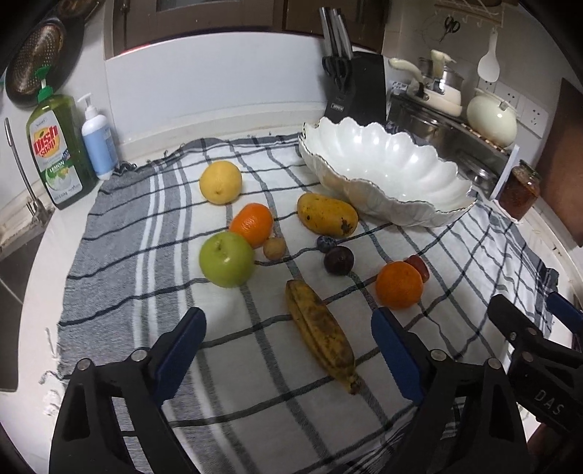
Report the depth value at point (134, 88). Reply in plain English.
Point (134, 88) lies at roughly 285mm from the camera.
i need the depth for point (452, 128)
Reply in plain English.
Measured from the camera, point (452, 128) is 425mm away.
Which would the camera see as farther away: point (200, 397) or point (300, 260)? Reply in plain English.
For point (200, 397) versus point (300, 260), the deeper object is point (300, 260).
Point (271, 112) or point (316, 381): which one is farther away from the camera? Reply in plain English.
From the camera's viewpoint, the farther of point (271, 112) and point (316, 381) is point (271, 112).
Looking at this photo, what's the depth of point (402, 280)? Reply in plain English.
Looking through the camera, point (402, 280) is about 178mm away.
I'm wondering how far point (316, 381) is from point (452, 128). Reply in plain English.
The 3D distance between point (452, 128) and point (316, 381) comes to 664mm.
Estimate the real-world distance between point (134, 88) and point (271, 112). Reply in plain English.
From point (134, 88) to point (271, 112) it is 329mm.
